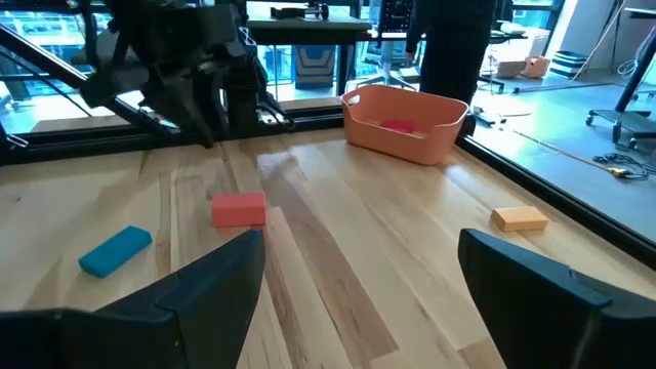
**Question:** If the photo were cut vertically halfway between the blue block at (115, 251) and the orange block at (518, 217), would the orange block at (518, 217) be on the right or left piece? Format: JSON
**Answer:** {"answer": "right"}

**Question:** Suppose the frame were flipped horizontally; would the red block at (239, 210) then be rightward of the orange block at (518, 217)? Format: JSON
**Answer:** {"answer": "yes"}

**Question:** If the blue block at (115, 251) and the red block at (239, 210) swapped places, would the blue block at (115, 251) end up farther right in the picture? Format: JSON
**Answer:** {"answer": "yes"}

